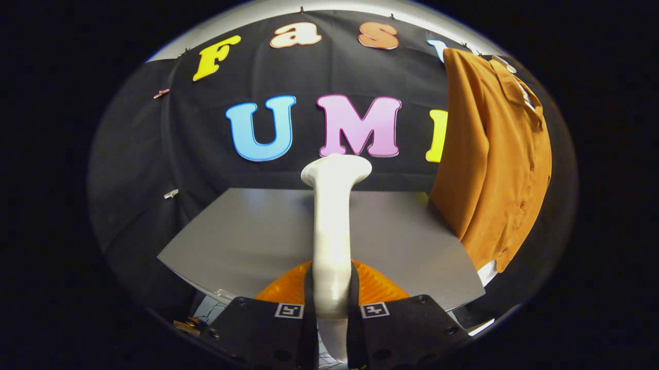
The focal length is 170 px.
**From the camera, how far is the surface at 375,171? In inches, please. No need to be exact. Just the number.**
30

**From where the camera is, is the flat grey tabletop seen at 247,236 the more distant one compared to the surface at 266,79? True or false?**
False.

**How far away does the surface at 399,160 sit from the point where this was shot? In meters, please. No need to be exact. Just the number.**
0.75

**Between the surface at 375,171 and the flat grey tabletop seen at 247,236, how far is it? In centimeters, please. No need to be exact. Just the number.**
66

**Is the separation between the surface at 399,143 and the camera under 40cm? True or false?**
False.

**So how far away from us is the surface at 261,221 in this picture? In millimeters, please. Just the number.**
288

